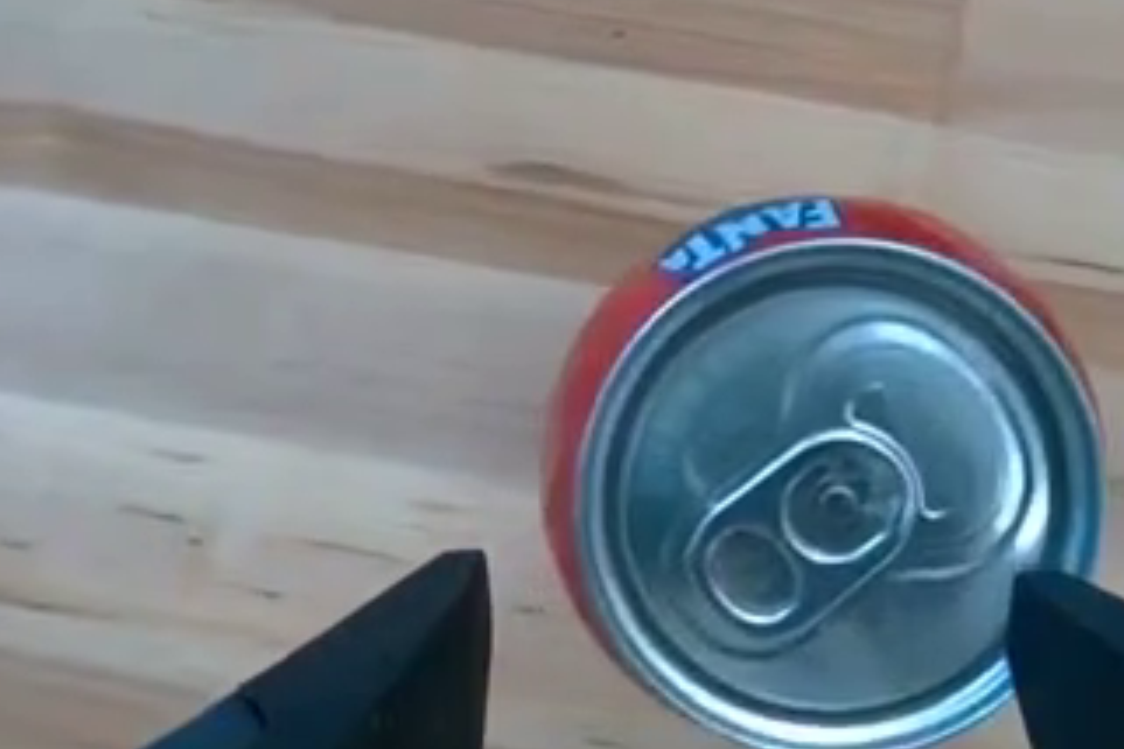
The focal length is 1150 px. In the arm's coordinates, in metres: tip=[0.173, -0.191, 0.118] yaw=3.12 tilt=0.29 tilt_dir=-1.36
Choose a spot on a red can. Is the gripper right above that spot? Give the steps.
Red can: pixel (835, 512)
Spot straight below the gripper: (776, 561)
Error right in the picture ≈ 0.007 m
Error up in the picture ≈ 0.005 m
Picture right, in the arm's axes = (cos(yaw), sin(yaw)) = (cos(3.12), sin(3.12)) = (-1.000, 0.022)
Picture up, in the arm's axes = (-sin(yaw), cos(yaw)) = (-0.022, -1.000)
Move = error right * picture right + error up * picture up = 0.007 * (-1.000, 0.022) + 0.005 * (-0.022, -1.000) = (-0.007, -0.005) m
Target = tip + move = (0.173, -0.191) + (-0.007, -0.005) = (0.166, -0.196) m
Distance to move = sqrt((-0.007)^2 + (-0.005)^2) = 0.009 m
Lined up (within 0.02 m)? 0.009 < 0.02, so yes
